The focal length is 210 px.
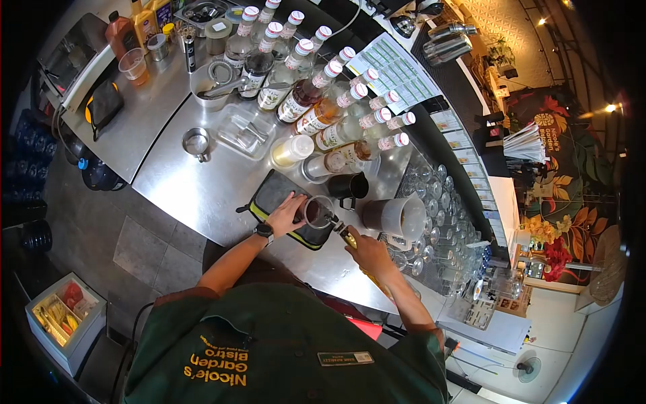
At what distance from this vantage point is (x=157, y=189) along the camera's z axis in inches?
17.93

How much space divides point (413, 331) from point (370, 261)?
20.6 centimetres

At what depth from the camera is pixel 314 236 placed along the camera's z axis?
0.676 metres

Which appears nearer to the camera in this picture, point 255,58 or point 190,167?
point 255,58

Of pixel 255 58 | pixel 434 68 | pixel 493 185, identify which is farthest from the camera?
pixel 493 185

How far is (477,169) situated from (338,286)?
0.696 meters

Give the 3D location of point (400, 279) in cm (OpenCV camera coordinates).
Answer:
(18.2, 17.1, 41.0)

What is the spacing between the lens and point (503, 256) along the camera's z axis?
3.296 feet

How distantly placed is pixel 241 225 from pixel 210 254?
15.8 centimetres

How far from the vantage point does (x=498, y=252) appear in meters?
1.029

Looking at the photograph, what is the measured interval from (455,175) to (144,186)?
5.177ft

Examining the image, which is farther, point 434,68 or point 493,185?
point 493,185

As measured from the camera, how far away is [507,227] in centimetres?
93.9

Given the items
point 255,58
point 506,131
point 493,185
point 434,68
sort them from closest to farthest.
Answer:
point 255,58 → point 434,68 → point 506,131 → point 493,185

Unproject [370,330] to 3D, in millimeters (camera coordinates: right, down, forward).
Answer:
(244, 605, 821)

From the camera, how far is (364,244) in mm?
459

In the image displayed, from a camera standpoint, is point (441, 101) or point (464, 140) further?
point (464, 140)

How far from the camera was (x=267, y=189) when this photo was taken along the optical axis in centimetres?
60.2

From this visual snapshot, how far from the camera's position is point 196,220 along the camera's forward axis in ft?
1.661

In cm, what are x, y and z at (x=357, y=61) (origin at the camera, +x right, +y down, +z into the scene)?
(11.4, -41.3, 49.6)

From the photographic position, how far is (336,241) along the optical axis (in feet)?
2.324

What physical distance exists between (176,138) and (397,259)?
913 mm

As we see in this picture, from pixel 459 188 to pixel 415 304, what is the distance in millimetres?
1154
